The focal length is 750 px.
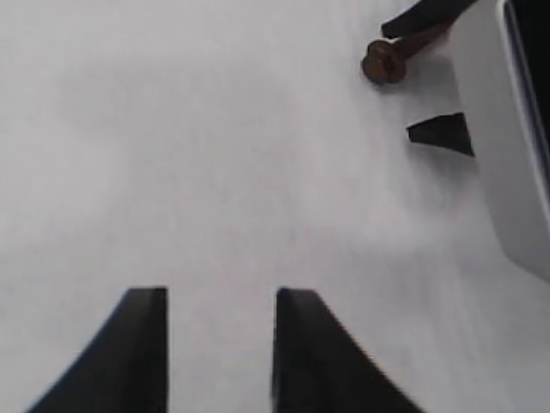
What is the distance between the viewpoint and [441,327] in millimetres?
308

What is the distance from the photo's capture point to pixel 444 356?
0.999 feet

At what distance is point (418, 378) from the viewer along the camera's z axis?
0.984 feet

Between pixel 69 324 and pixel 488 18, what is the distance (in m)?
0.18

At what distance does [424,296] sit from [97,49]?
0.568 feet

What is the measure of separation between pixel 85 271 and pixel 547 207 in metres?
0.17

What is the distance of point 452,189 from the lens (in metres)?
0.33

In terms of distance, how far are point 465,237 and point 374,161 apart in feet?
0.16

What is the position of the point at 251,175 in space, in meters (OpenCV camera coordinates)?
(-0.010, -0.013, 0.315)

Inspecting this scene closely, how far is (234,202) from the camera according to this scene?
310mm

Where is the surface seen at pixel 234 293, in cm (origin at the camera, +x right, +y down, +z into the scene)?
(-1.6, 3.4, 29.8)

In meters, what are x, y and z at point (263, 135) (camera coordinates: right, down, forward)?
(-0.005, -0.030, 0.322)

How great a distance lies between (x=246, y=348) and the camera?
0.29 metres

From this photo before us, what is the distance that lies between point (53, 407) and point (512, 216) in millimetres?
150

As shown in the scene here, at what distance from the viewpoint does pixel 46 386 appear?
10.79 inches

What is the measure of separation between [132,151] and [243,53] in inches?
2.72

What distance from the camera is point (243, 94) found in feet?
1.07

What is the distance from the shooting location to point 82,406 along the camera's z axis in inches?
3.22
